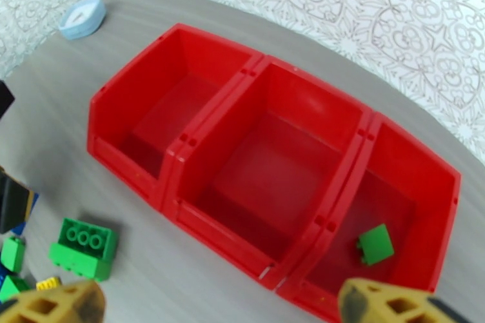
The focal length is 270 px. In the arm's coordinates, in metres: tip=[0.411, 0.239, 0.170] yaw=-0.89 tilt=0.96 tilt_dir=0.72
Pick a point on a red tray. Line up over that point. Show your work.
Red tray: at (265, 161)
Spot straight below the gripper: (240, 297)
Offset right in the image ~ 0.030 m
Offset up in the image ~ 0.139 m
Image right, in the arm's axes = (cos(yaw), sin(yaw)) = (cos(-0.89), sin(-0.89)) = (0.629, -0.777)
Image up, in the arm's axes = (-sin(yaw), cos(yaw)) = (0.777, 0.629)
Move = offset right * image right + offset up * image up = 0.030 * (0.629, -0.777) + 0.139 * (0.777, 0.629) = (0.127, 0.064) m
New position = tip + move = (0.411, 0.239) + (0.127, 0.064) = (0.538, 0.303) m
Distance to move = sqrt(0.127**2 + 0.064**2) = 0.142 m
Already lined up (within 0.02 m)? 0.142 >= 0.02, so no
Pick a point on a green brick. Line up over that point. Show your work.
Green brick: at (375, 243)
Spot straight below the gripper: (240, 297)
Offset right in the image ~ 0.129 m
Offset up in the image ~ 0.037 m
Image right, in the arm's axes = (cos(yaw), sin(yaw)) = (cos(-0.89), sin(-0.89)) = (0.629, -0.777)
Image up, in the arm's axes = (-sin(yaw), cos(yaw)) = (0.777, 0.629)
Move = offset right * image right + offset up * image up = 0.129 * (0.629, -0.777) + 0.037 * (0.777, 0.629) = (0.110, -0.077) m
New position = tip + move = (0.411, 0.239) + (0.110, -0.077) = (0.521, 0.162) m
Distance to move = sqrt(0.110**2 + (-0.077)**2) = 0.134 m
Already lined up (within 0.02 m)? 0.134 >= 0.02, so no
